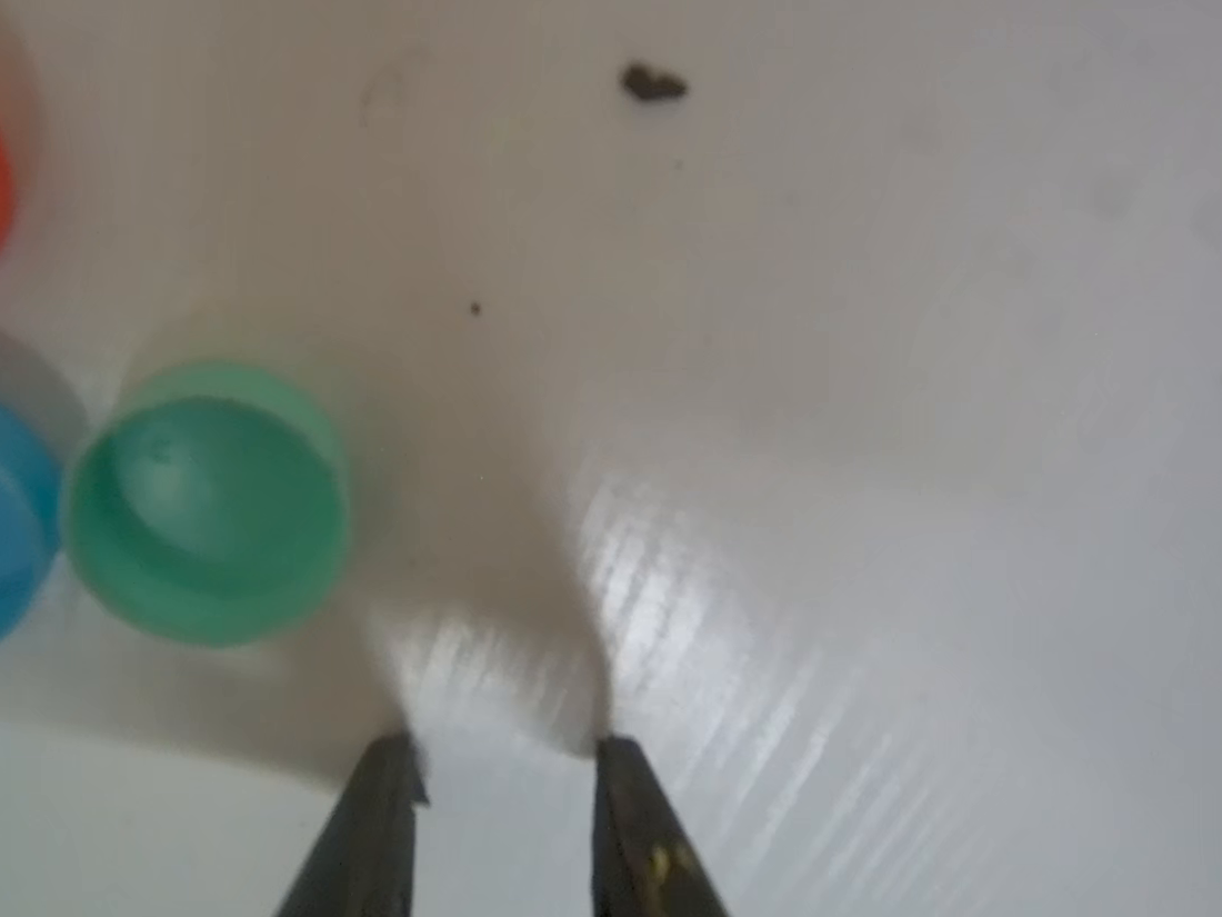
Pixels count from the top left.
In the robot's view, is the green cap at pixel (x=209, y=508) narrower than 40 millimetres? yep
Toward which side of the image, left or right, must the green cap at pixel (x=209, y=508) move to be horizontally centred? right
